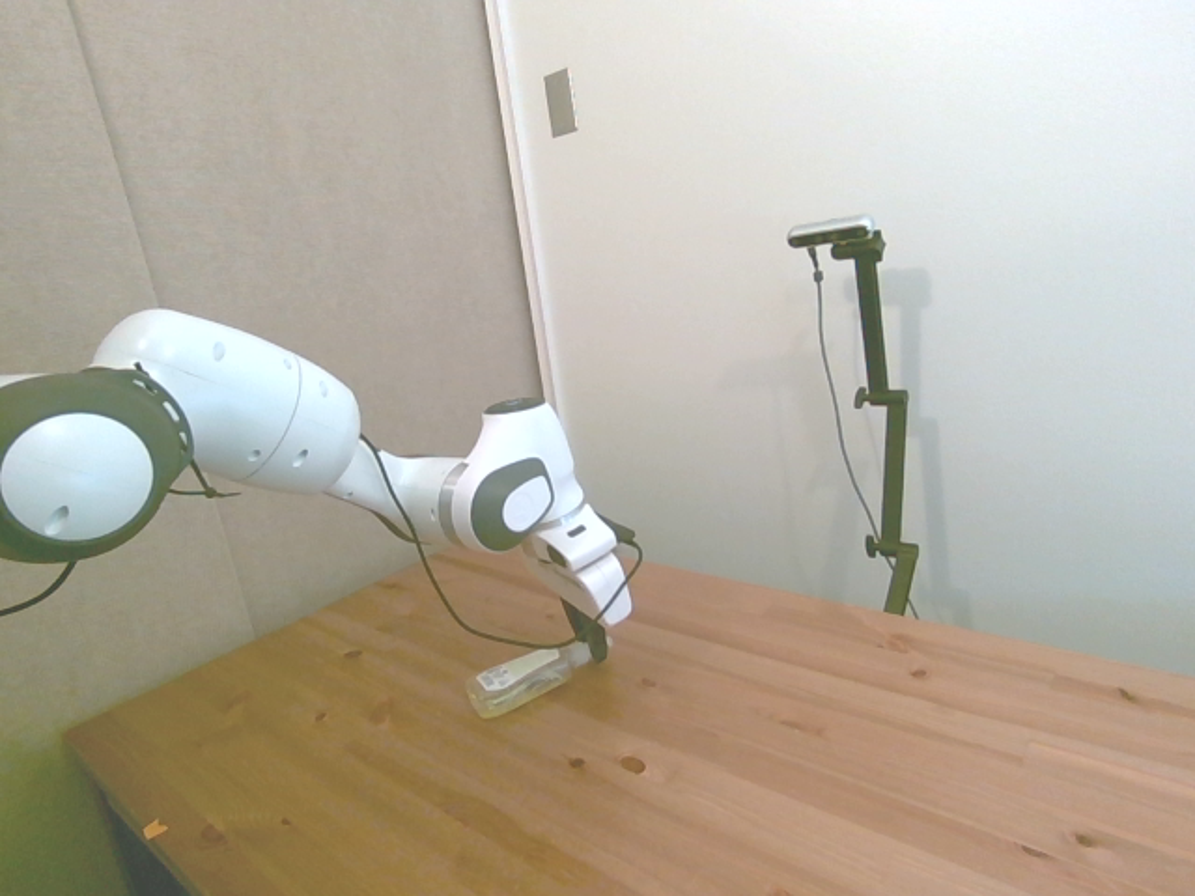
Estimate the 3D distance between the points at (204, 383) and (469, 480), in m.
0.281
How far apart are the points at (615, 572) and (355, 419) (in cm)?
33.7
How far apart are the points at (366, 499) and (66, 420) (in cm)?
36.4
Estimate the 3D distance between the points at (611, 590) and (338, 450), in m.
0.345
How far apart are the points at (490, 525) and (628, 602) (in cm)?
19.1
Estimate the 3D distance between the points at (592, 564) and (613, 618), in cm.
6.3
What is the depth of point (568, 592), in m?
0.867
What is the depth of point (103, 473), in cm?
39.9
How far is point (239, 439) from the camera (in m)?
0.521
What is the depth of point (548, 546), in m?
0.808
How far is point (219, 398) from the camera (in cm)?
50.3
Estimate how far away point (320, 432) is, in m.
0.561
